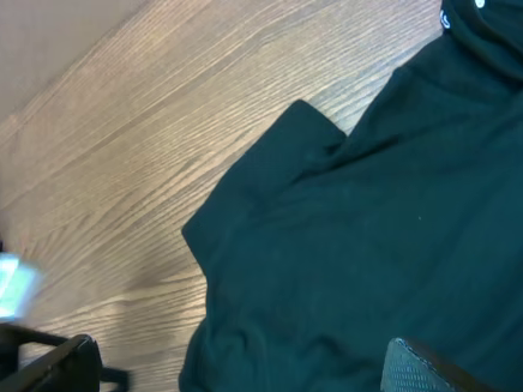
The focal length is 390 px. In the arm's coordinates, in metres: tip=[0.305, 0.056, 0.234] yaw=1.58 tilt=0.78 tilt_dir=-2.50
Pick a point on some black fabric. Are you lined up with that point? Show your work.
Black fabric: pixel (427, 229)
Spot straight below the gripper: (399, 308)
Offset right in the image ≈ 0.024 m
Offset up in the image ≈ 0.061 m
Image right, in the arm's axes = (cos(yaw), sin(yaw)) = (cos(1.58), sin(1.58)) = (-0.009, 1.000)
Image up, in the arm's axes = (-sin(yaw), cos(yaw)) = (-1.000, -0.009)
Move = offset right × image right + offset up × image up = 0.024 × (-0.009, 1.000) + 0.061 × (-1.000, -0.009) = (-0.061, 0.023) m
Target = tip + move = (0.305, 0.056) + (-0.061, 0.023) = (0.244, 0.079) m
Distance to move = √((-0.061)² + 0.023²) = 0.065 m
Lined up (within 0.02 m)? 0.065 ≥ 0.02, so no
